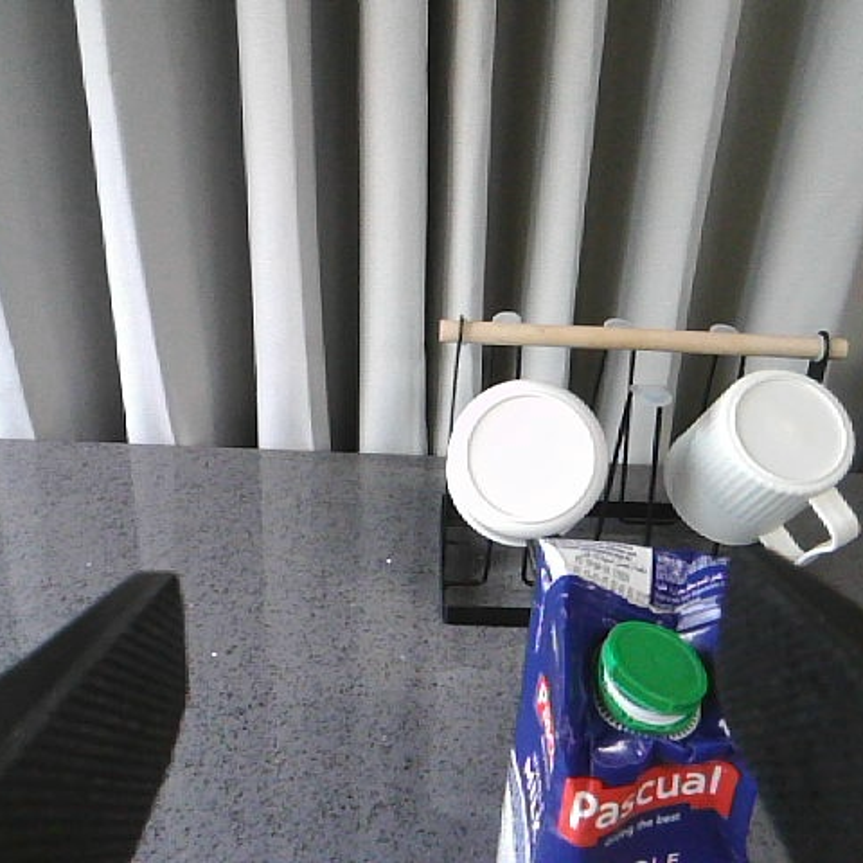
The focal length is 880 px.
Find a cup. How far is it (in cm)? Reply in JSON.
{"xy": [766, 453], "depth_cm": 47.3}
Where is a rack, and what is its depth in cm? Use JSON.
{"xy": [475, 558], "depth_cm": 59.5}
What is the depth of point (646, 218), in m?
0.634
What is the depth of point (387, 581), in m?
0.580
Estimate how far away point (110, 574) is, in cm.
57.5
